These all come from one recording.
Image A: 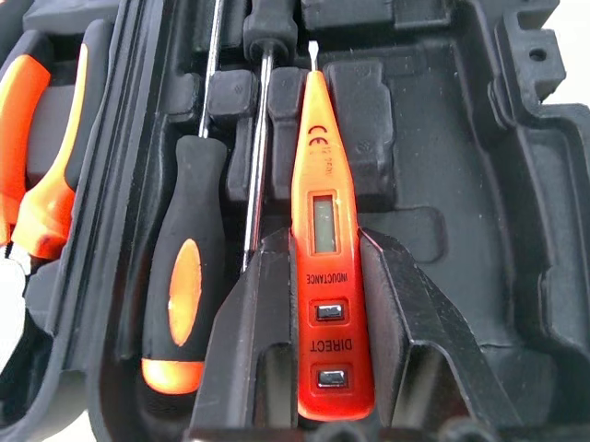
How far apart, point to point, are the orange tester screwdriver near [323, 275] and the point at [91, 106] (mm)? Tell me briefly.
112 mm or so.
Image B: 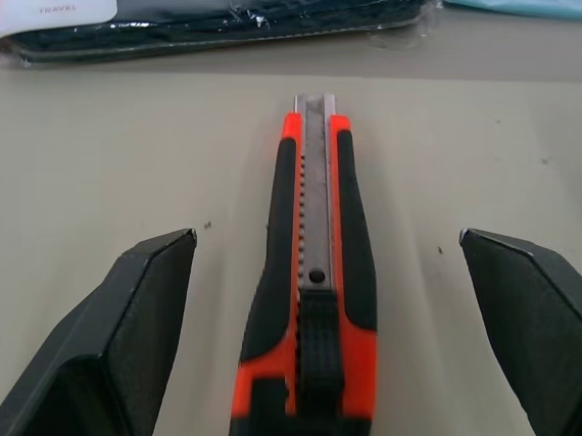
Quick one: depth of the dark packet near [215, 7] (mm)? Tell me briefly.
Somewhere near 212 mm.
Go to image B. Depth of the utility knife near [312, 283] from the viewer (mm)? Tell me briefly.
I'd say 123 mm.
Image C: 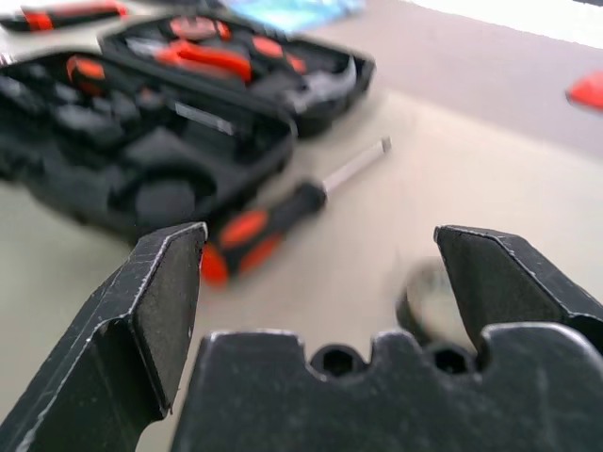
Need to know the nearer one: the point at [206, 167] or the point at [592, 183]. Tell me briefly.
The point at [206, 167] is nearer.
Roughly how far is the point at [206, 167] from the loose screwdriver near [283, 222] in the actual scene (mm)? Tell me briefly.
Looks like 59 mm.
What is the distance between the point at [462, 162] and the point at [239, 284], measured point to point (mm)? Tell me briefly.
That's roughly 208 mm.
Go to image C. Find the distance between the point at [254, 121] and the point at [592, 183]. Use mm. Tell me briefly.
Close to 269 mm.
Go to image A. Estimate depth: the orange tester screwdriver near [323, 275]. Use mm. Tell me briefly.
It's about 86 mm away.
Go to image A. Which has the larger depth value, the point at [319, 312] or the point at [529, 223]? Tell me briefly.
That would be the point at [529, 223].
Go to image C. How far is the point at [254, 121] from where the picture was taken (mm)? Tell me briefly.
About 269 mm from the camera.
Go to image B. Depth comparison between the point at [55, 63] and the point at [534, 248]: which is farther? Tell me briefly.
The point at [55, 63], I'd say.
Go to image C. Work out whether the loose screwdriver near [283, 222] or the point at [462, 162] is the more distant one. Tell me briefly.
The farther one is the point at [462, 162].
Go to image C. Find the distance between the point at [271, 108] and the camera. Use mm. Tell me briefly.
The camera is 268 mm from the point at [271, 108].
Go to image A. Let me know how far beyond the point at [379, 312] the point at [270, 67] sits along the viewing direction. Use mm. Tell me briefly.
I'd say 63 mm.
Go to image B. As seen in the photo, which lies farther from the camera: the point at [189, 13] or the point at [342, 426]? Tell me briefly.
That's the point at [189, 13].
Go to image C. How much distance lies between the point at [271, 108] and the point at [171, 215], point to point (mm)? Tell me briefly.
About 119 mm apart.
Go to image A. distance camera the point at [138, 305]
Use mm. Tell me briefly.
111 mm.
